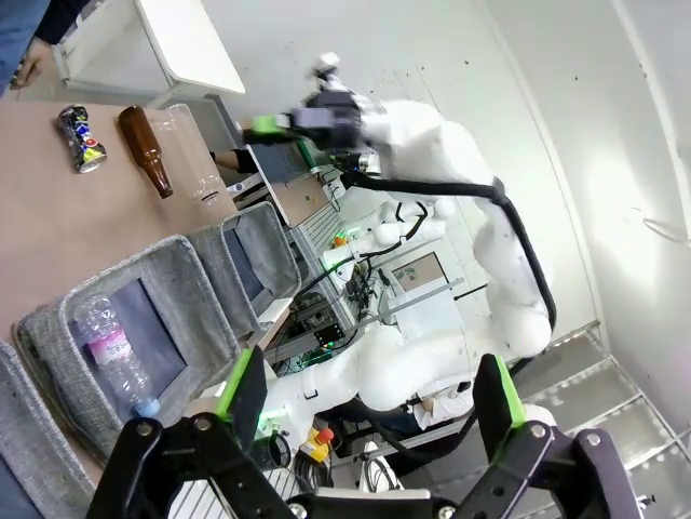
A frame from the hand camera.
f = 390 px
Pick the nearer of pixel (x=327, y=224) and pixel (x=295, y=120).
Pixel (x=295, y=120)
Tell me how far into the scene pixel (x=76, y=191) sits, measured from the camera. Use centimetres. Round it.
50 cm
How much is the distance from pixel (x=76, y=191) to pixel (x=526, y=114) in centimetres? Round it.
363 cm
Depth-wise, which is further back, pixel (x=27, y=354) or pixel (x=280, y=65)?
Pixel (x=280, y=65)
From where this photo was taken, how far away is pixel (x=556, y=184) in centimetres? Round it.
332 cm
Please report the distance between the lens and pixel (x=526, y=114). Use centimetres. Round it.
317 cm
